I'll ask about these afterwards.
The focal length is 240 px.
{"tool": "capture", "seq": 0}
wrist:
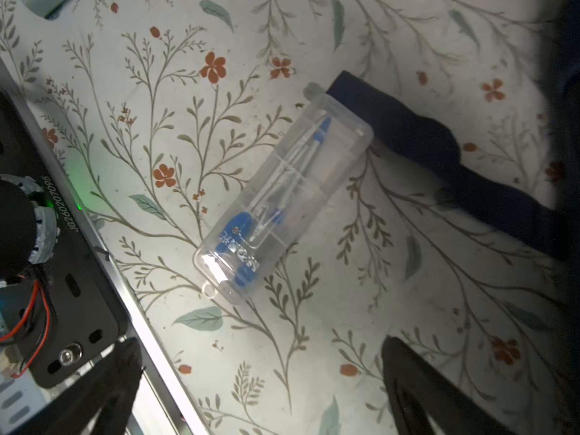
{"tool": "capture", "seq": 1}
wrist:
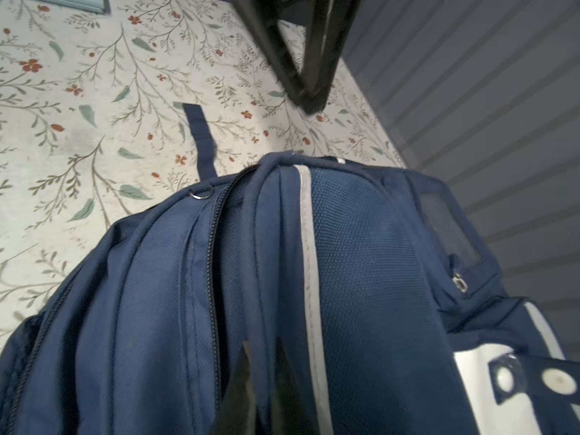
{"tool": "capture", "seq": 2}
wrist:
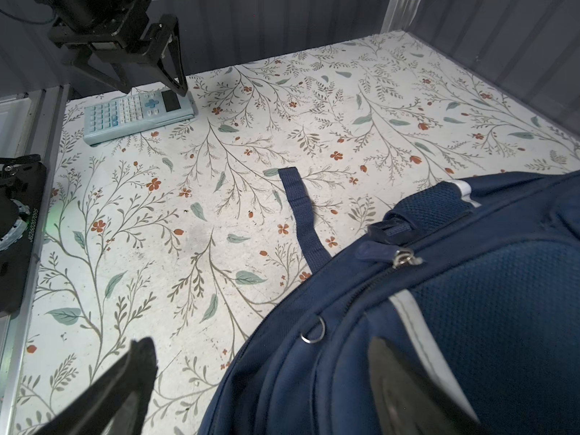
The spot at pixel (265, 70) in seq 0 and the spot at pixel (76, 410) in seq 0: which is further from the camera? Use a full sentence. Of the spot at pixel (265, 70) in seq 0 and the spot at pixel (76, 410) in seq 0, the one with the larger depth is the spot at pixel (265, 70) in seq 0.
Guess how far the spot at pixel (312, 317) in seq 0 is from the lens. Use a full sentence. Along the camera's viewing axis, the spot at pixel (312, 317) in seq 0 is 15.9 centimeters out.
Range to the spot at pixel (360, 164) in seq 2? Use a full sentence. Looking through the camera, the spot at pixel (360, 164) in seq 2 is about 34.2 centimeters away.
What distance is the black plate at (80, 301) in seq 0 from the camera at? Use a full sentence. Measured from the camera, the black plate at (80, 301) in seq 0 is 14.8 centimeters away.
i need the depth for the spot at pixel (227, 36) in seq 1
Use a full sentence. The spot at pixel (227, 36) in seq 1 lies at roughly 42.4 centimeters from the camera.
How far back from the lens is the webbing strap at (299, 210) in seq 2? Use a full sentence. The webbing strap at (299, 210) in seq 2 has a depth from the camera of 27.8 centimeters.
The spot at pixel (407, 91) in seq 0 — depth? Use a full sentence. Seen from the camera, the spot at pixel (407, 91) in seq 0 lies at a depth of 16.3 centimeters.
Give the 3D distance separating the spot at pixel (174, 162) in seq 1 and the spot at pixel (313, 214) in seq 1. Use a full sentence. Between the spot at pixel (174, 162) in seq 1 and the spot at pixel (313, 214) in seq 1, the distance is 22.6 centimeters.
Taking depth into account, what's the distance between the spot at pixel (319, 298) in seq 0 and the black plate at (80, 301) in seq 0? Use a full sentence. A string stretched from the spot at pixel (319, 298) in seq 0 to the black plate at (80, 301) in seq 0 would measure 15.7 centimeters.
